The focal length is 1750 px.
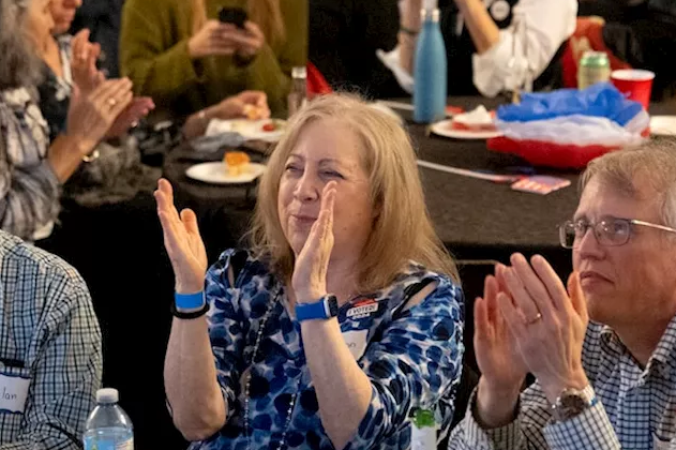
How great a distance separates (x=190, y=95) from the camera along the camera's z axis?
5238mm

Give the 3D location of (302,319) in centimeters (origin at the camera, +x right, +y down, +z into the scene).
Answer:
(-5, 14, 254)

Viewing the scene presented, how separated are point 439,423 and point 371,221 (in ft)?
1.12

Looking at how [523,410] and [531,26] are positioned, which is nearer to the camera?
[523,410]

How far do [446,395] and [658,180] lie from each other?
53cm

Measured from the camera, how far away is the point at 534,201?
393cm

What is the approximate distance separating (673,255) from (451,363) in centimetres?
44

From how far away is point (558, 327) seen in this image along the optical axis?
7.21 ft

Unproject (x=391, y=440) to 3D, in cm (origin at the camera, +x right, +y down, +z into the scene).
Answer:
(8, 33, 267)

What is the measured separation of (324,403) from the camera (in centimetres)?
258

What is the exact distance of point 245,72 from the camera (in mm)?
5244

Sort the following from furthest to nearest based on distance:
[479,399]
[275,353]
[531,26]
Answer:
[531,26] → [275,353] → [479,399]

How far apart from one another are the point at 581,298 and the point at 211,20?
125 inches

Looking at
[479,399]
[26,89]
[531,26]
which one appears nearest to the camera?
[479,399]

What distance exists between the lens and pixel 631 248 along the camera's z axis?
2.43 m

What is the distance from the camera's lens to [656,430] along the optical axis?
2384 mm

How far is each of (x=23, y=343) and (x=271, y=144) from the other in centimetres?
178

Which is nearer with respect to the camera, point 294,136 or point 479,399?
point 479,399

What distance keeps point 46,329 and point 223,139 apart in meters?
1.75

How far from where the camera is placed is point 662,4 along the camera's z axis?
22.6ft

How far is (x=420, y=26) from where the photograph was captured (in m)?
5.10

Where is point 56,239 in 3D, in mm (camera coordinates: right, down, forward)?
(-693, 35, 4331)

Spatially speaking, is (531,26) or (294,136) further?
(531,26)
